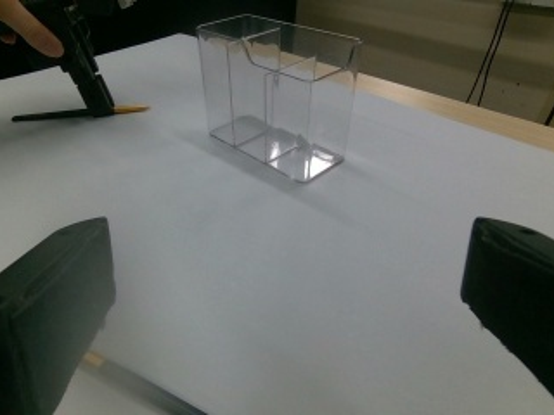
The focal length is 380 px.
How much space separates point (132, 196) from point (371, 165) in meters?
0.201

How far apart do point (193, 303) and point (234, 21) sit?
246 mm

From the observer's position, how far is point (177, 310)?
0.696 ft

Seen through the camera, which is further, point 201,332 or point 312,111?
point 312,111

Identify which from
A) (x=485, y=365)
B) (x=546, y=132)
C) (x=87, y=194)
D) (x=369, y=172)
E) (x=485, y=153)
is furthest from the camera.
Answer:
(x=546, y=132)

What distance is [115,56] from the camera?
0.555 metres

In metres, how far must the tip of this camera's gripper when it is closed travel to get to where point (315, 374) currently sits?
0.106

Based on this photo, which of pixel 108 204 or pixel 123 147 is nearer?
pixel 108 204

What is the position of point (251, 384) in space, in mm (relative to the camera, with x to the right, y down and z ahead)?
(-12, 85, 180)

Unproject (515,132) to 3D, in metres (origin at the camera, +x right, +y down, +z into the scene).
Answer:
(0.253, -0.080, 0.416)

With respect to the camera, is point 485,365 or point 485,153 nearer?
point 485,365

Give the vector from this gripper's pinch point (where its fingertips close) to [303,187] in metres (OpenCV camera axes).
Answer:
(0.020, -0.022, 0.191)

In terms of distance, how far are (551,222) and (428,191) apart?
82 mm

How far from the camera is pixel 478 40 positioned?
50.87 inches

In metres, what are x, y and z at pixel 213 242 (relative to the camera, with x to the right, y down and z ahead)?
(-0.043, 0.024, 0.254)

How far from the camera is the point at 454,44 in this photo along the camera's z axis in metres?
1.344

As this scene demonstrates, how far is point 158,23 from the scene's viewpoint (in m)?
1.016

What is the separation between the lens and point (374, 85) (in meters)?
0.517

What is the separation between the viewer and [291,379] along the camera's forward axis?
0.183 metres

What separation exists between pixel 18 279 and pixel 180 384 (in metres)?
0.141

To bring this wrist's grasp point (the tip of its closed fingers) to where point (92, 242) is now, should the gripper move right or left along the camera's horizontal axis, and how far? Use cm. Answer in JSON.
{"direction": "left", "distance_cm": 3.9}

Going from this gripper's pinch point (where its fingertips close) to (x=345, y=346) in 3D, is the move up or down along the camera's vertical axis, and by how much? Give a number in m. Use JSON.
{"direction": "down", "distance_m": 0.066}

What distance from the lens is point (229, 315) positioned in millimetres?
210

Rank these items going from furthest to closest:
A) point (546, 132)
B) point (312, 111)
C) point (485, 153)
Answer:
point (546, 132) > point (485, 153) > point (312, 111)

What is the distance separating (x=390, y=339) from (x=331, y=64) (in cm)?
20.7

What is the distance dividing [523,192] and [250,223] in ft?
0.698

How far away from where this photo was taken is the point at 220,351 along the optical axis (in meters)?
0.193
